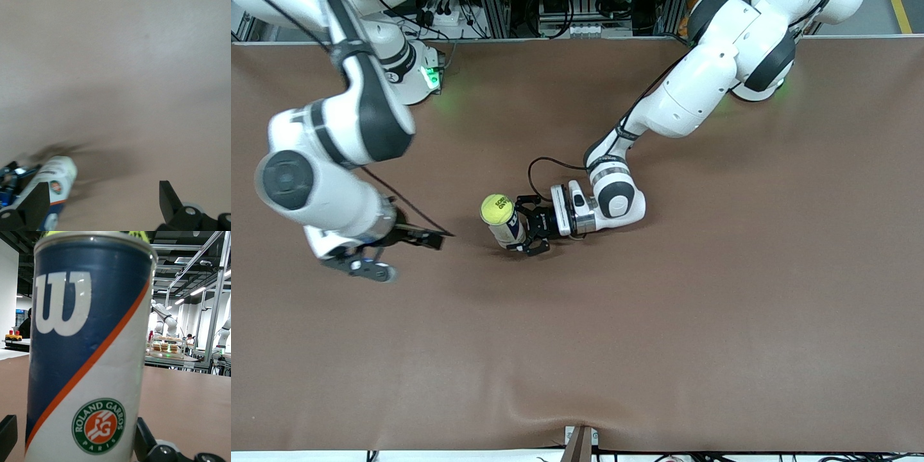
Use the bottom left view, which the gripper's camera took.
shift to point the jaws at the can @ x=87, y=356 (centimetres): right 1, up 7
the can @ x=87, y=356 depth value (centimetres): 9
